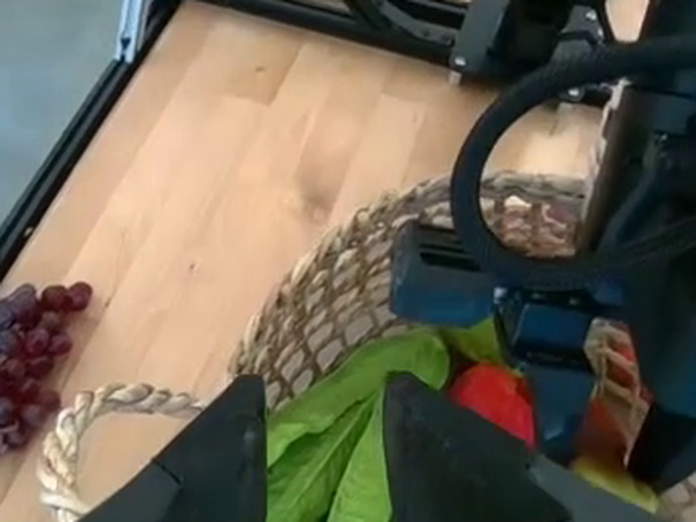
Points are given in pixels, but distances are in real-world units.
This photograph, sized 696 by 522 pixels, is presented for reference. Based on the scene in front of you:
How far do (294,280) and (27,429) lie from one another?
25.8 cm

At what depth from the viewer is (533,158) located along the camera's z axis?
2.012ft

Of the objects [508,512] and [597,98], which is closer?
[508,512]

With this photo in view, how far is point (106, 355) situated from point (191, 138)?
0.221 metres

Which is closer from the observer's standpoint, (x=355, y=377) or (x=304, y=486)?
(x=304, y=486)

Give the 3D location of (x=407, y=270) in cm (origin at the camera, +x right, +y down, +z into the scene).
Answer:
(1.9, 0.3, 21.8)

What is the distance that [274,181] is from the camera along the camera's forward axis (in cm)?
57.7

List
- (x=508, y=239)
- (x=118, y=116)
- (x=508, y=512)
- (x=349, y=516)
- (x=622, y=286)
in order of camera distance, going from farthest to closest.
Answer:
(x=118, y=116)
(x=508, y=239)
(x=349, y=516)
(x=622, y=286)
(x=508, y=512)

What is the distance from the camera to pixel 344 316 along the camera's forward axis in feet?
1.321

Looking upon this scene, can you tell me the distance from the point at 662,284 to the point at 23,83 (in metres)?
1.816

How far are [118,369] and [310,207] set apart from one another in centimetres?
21.3

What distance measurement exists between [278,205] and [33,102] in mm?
1364

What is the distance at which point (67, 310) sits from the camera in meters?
0.475

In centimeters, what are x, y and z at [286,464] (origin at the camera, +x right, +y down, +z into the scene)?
(-2.7, 8.9, 27.9)

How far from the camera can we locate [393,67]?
2.158 ft

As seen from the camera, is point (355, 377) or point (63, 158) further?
point (63, 158)

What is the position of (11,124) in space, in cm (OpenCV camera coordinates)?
(-86.9, -35.6, 158.8)

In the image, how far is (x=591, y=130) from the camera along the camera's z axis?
63.5cm

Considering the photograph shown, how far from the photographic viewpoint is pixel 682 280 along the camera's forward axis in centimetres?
18.4

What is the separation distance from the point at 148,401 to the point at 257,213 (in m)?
0.342

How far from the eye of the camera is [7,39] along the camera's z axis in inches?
67.95

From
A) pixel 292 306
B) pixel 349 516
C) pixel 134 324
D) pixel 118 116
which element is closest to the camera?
pixel 349 516

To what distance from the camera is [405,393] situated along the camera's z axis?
0.099m
